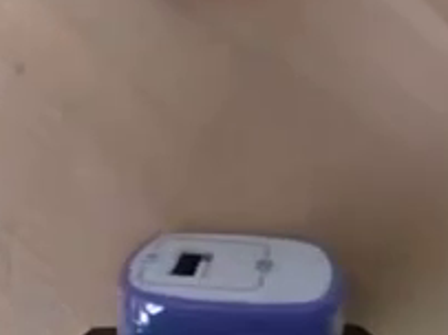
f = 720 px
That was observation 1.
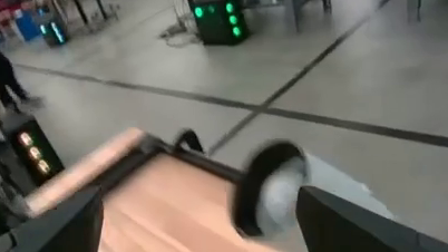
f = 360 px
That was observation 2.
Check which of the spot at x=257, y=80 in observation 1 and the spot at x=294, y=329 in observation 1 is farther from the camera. spot at x=257, y=80 in observation 1
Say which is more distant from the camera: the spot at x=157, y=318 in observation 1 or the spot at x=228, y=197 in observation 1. spot at x=228, y=197 in observation 1
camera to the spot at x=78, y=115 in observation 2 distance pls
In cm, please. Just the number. 330.7
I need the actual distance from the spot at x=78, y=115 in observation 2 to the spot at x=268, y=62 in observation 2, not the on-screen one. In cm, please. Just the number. 180.0
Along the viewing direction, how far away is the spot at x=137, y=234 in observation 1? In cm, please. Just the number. 10.7
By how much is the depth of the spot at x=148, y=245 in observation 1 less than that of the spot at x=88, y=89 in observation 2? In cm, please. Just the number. 373.7
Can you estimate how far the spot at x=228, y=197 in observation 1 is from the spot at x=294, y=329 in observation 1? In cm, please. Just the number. 2.9
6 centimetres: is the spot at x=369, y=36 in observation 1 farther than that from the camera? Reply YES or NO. YES
